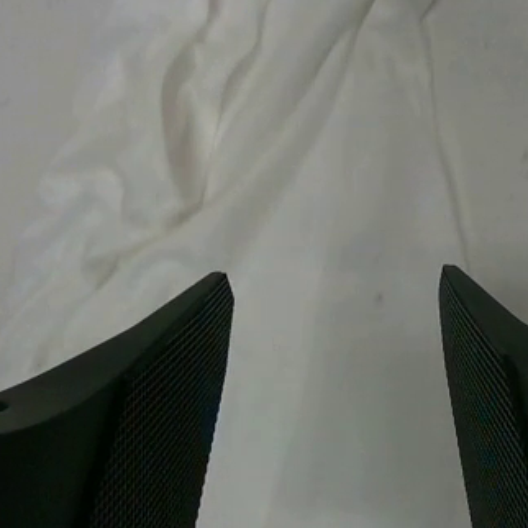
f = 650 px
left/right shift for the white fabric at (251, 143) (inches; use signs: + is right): -1.4
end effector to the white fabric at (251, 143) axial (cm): 9.7
